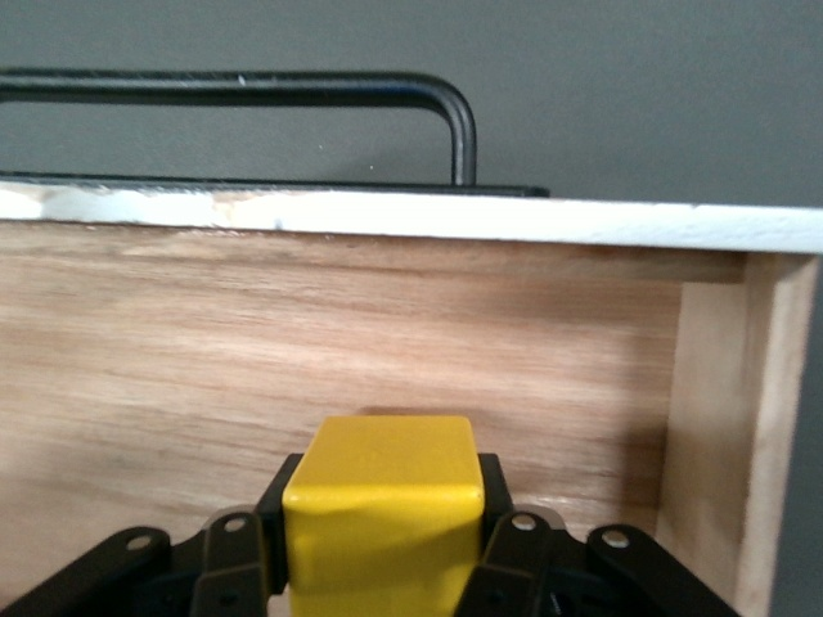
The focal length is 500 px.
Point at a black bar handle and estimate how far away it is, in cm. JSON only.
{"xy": [255, 89], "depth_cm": 13.8}
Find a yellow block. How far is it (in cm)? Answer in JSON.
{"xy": [383, 494], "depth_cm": 12.4}
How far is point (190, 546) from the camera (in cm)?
11.3
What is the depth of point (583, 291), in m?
0.166
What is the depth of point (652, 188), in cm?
27.1
